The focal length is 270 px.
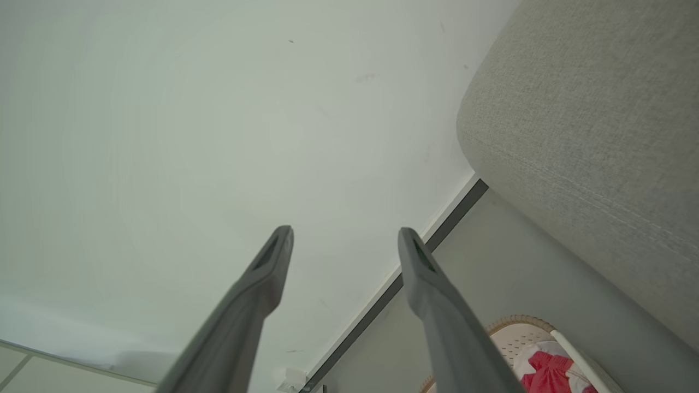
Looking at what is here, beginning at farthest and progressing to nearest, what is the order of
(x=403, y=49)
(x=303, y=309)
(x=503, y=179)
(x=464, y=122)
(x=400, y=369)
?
(x=303, y=309)
(x=400, y=369)
(x=403, y=49)
(x=464, y=122)
(x=503, y=179)

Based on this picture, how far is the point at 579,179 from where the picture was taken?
0.652ft

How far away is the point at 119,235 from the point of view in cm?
69.6

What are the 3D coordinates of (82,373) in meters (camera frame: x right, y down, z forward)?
(-0.779, 0.459, 0.735)

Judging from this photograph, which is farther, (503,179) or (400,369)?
(400,369)

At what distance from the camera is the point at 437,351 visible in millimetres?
70

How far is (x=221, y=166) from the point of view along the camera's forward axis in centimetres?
63.0

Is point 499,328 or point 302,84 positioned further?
point 302,84

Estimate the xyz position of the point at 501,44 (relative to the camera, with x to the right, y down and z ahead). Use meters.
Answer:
(0.186, -0.210, 0.315)

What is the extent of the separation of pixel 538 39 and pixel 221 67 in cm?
53.7

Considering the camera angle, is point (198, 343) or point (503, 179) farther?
point (503, 179)

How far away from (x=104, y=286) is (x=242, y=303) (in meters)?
1.006

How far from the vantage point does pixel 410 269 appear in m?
0.091

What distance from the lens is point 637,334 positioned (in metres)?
0.353

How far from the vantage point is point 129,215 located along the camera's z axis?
67.1cm

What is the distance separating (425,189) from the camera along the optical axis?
0.706 metres

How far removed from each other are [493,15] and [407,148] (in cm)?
30.9

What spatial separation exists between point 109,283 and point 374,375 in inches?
33.14

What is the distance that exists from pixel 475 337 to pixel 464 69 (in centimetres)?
65.1

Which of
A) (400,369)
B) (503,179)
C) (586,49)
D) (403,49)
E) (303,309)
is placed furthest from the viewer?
(303,309)

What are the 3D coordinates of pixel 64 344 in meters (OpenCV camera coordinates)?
(-0.987, 0.441, 0.871)

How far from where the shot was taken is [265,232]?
2.385 feet

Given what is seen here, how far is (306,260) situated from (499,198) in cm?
54.9
